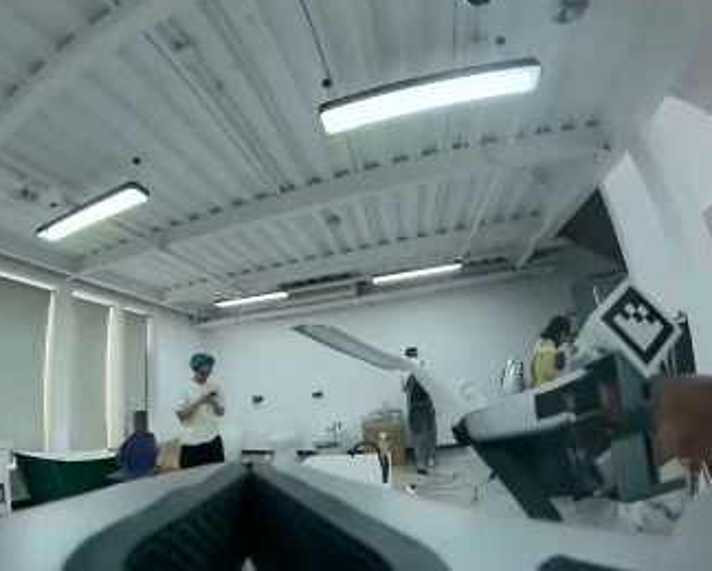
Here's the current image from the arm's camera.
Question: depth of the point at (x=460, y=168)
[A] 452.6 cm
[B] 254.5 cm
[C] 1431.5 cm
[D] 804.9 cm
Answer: B

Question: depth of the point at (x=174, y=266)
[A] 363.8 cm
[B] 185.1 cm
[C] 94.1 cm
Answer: A

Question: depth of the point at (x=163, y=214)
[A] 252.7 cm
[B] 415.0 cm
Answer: A

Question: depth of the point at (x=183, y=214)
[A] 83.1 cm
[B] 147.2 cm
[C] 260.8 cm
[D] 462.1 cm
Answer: C

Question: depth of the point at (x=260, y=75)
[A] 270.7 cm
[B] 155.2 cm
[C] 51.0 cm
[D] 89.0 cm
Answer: B

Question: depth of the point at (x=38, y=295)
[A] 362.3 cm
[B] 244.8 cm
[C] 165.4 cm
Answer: B

